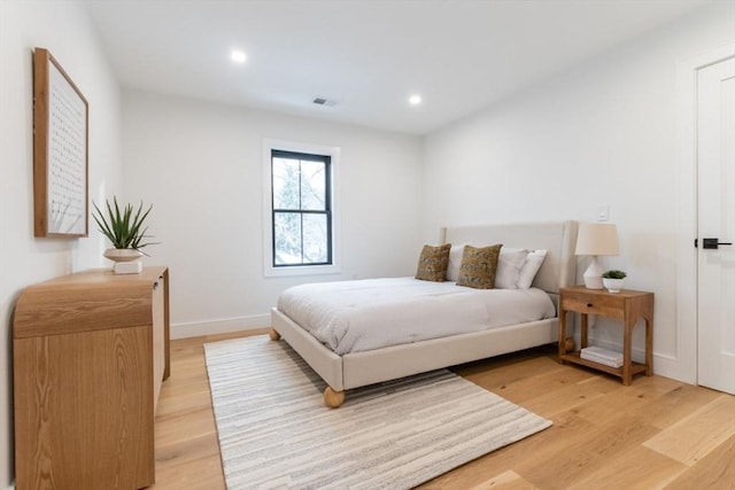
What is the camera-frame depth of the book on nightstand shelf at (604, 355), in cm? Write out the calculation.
Edges: (580, 350), (623, 361)
Actual size across the line of sight: about 33.3 cm
Apparent size = sqrt((623 - 580)^2 + (361 - 350)^2) = 44 px
Focal length: about 340 px
Depth = focal length * actual size / apparent size = 340 * 33.3 / 44 = 257.3 cm
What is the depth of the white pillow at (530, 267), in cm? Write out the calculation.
Edges: (539, 249), (520, 289)
Actual size across the line of sight: about 40.5 cm
Apparent size = sqrt((539 - 520)^2 + (289 - 249)^2) = 44 px
Depth = focal length * actual size / apparent size = 340 * 40.5 / 44 = 313.0 cm
